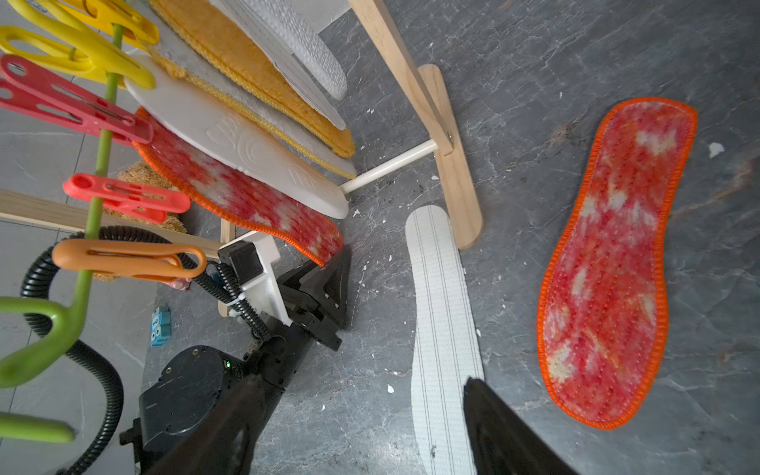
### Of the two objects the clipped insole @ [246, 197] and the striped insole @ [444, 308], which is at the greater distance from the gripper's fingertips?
The striped insole.

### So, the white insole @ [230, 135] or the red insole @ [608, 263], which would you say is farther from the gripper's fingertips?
The red insole.

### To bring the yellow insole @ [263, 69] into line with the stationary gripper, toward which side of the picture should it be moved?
Right.

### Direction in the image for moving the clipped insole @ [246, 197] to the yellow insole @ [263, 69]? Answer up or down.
Up.

